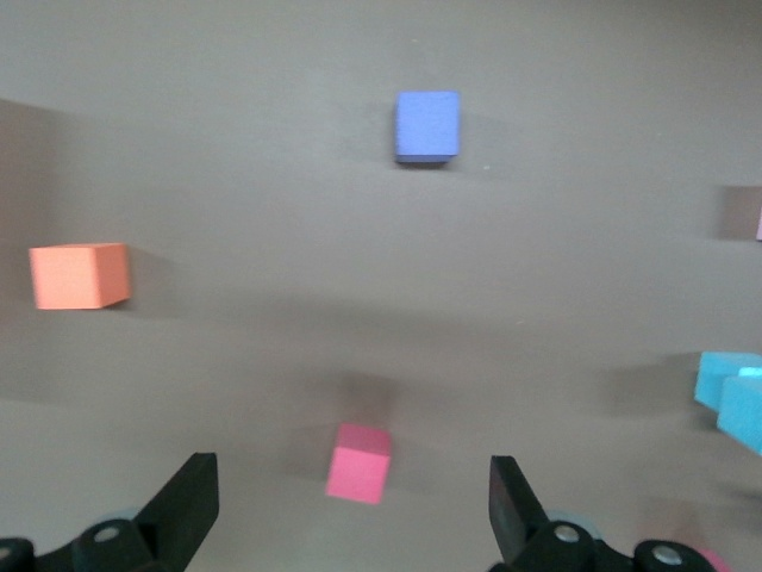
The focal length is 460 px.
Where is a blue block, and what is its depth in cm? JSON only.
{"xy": [426, 113], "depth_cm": 43.5}
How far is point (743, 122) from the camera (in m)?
0.497
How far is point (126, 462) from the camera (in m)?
0.556
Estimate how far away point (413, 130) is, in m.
0.438
